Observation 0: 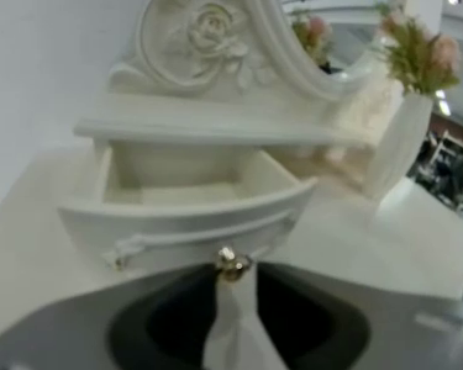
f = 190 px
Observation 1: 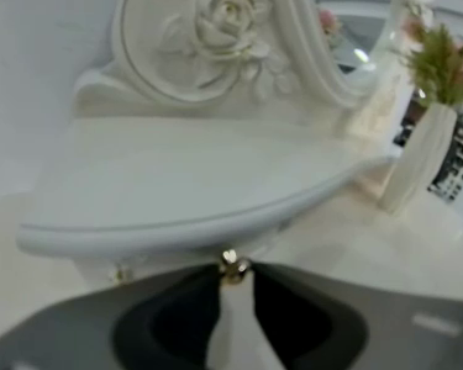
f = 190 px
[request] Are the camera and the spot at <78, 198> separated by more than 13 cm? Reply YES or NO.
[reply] NO
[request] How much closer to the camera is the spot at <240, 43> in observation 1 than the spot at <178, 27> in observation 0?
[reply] 3.6 cm
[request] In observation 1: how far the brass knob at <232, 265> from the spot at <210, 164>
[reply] 6.1 cm
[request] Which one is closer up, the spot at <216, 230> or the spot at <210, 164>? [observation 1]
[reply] The spot at <216, 230>
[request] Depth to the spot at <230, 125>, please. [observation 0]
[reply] 16.5 cm
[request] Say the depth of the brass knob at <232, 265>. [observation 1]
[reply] 10.7 cm
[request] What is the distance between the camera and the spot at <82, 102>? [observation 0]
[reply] 20.9 cm
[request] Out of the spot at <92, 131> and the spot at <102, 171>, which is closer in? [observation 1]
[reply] The spot at <102, 171>
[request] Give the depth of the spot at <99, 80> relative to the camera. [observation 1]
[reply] 11.4 cm
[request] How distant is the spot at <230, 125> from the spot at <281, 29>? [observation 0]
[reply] 19.0 cm
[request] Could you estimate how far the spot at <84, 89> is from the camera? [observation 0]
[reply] 20.0 cm
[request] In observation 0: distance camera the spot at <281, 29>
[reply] 21.2 cm
